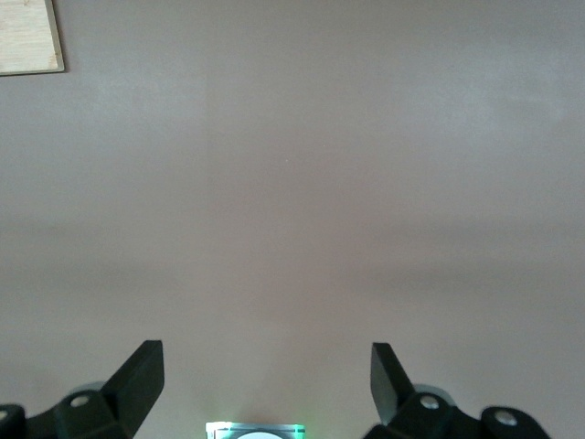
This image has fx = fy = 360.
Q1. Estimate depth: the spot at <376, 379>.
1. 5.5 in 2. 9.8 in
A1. 1.

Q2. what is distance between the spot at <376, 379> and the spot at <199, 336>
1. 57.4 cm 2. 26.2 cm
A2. 1.

